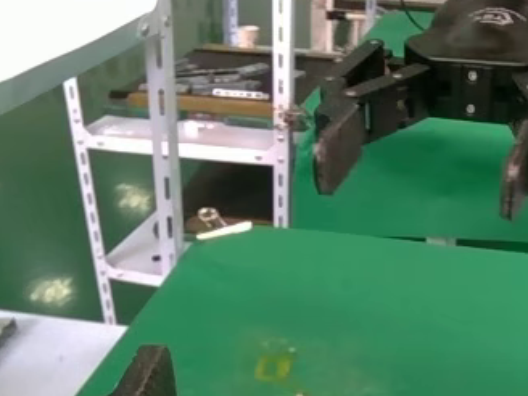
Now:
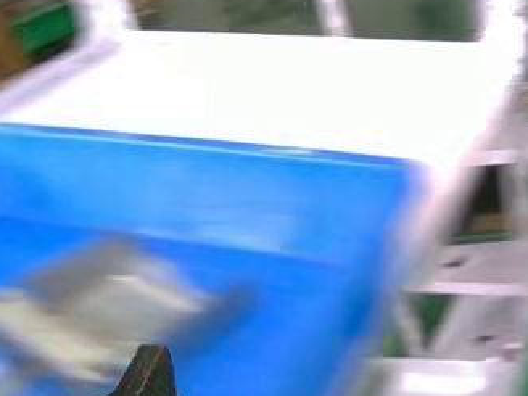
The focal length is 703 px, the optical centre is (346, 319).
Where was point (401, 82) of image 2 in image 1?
out of view
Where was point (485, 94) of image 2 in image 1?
[96, 24]
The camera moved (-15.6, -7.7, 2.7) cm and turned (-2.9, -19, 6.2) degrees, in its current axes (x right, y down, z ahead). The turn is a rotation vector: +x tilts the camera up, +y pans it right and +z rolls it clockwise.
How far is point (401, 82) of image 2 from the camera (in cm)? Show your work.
Match in image 1: out of view, so can't triangulate
Estimated depth: about 61.5 cm
